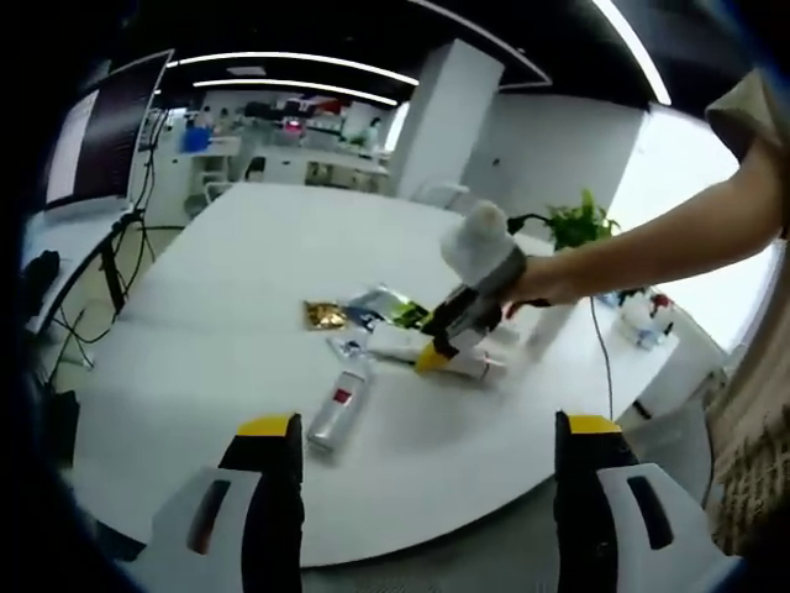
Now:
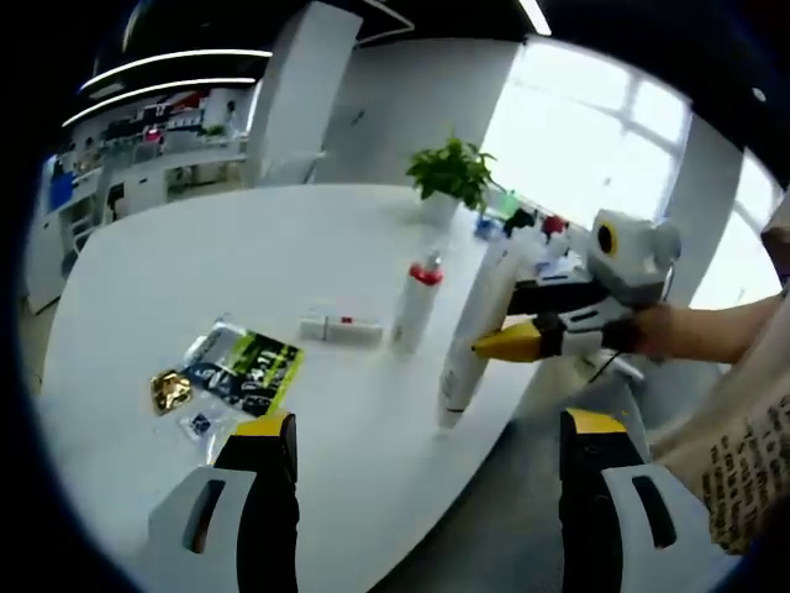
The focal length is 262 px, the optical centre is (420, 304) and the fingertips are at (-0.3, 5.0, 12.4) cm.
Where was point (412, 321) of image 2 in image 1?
[545, 336]
